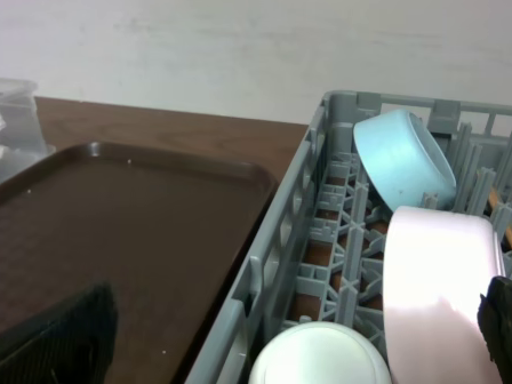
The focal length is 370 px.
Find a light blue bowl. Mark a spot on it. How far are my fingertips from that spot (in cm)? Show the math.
Where the fingertips would meet: pixel (291, 312), depth ~ 9.5 cm
Light blue bowl: pixel (401, 154), depth ~ 31.6 cm
Ahead = object depth - fingertip depth = 31.6 - 9.5 = 22.1 cm
Right of the fingertips ~ 9.3 cm
Down from the fingertips ~ -5.3 cm
Straight-line distance = sqrt(ahead**2 + right**2 + down**2) = sqrt(22.1**2 + 9.3**2 + (-5.3)**2) = 24.6 cm
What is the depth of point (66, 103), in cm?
68.7
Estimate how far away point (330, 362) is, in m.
0.151
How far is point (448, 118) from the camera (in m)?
0.457
